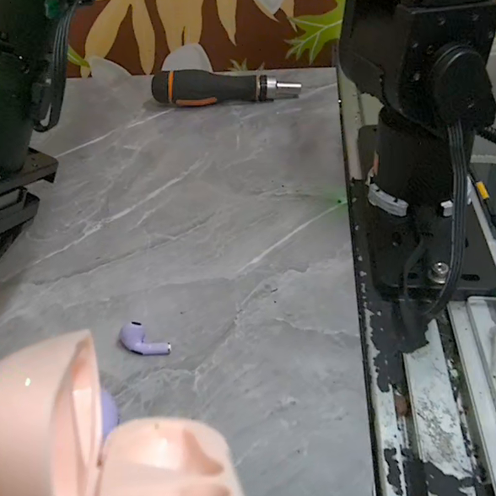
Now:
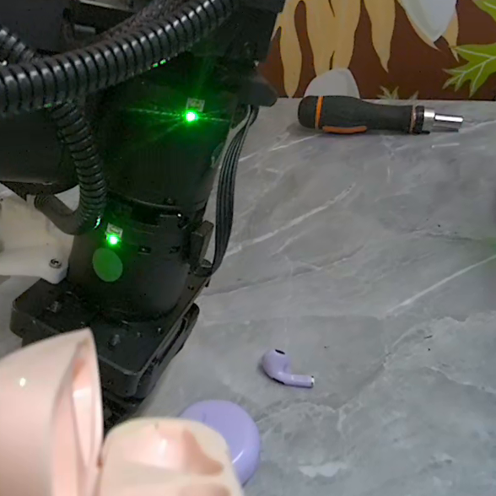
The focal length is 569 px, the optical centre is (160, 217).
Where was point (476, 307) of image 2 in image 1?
[315, 257]
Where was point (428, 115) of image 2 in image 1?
[271, 83]
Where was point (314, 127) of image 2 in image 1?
[168, 102]
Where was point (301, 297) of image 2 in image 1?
[158, 267]
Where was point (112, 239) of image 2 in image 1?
moved
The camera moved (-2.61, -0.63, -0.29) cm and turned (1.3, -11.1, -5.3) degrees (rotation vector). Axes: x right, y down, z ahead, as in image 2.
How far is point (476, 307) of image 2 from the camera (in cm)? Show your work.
Same point in image 1: (315, 257)
Lens distortion: small, but non-square pixels can throw off triangulation
Estimated depth ~ 37.2 cm
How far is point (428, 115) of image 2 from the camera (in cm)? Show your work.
Same point in image 1: (271, 83)
Lens distortion: small, but non-square pixels can throw off triangulation
Estimated depth ~ 55.4 cm
